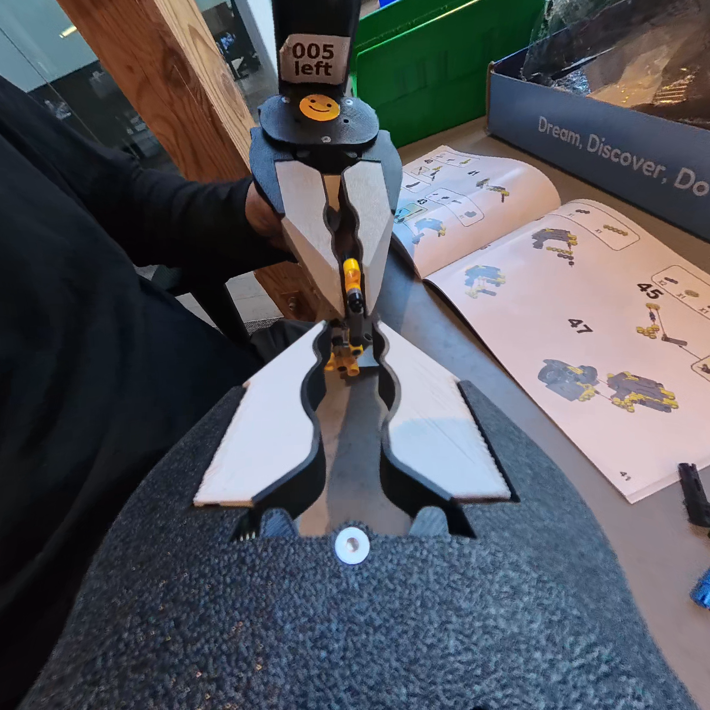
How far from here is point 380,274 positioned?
16.1 cm

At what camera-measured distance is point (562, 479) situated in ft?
0.22

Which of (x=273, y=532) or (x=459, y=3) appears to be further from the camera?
(x=459, y=3)

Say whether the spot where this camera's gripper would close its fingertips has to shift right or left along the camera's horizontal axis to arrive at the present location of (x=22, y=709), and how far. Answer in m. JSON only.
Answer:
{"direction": "left", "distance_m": 0.043}

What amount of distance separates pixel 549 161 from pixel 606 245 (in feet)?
0.44

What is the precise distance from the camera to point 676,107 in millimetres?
188

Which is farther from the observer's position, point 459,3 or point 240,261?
point 459,3

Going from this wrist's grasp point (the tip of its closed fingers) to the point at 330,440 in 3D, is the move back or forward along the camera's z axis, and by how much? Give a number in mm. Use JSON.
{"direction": "forward", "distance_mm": 37}

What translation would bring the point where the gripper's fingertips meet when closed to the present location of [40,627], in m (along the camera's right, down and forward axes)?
(-0.187, 0.177, 0.025)

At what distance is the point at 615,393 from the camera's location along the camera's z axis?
0.508 ft

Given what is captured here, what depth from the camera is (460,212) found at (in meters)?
0.25

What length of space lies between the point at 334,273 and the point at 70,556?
0.756 feet

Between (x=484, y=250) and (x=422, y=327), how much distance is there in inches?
3.02

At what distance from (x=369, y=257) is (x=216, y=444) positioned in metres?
0.12

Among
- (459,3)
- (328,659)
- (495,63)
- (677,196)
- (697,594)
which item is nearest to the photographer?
(328,659)

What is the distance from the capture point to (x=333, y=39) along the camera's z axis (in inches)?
6.49

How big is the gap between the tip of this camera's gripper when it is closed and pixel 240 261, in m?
0.23

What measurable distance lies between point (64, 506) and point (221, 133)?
809mm

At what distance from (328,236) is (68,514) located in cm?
22.2

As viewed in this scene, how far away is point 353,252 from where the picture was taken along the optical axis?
16.7 cm

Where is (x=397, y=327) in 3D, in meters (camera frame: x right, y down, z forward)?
(0.032, -0.021, 0.225)

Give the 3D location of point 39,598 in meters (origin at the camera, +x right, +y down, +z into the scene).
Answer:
(-0.184, 0.142, 0.174)

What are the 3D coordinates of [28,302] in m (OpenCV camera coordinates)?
(-0.210, -0.034, 0.192)

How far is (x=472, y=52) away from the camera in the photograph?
31.8 centimetres

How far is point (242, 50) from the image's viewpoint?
3395 millimetres

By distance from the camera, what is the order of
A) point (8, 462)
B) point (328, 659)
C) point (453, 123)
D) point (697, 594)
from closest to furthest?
point (328, 659)
point (697, 594)
point (8, 462)
point (453, 123)

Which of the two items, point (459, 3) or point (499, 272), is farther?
point (459, 3)
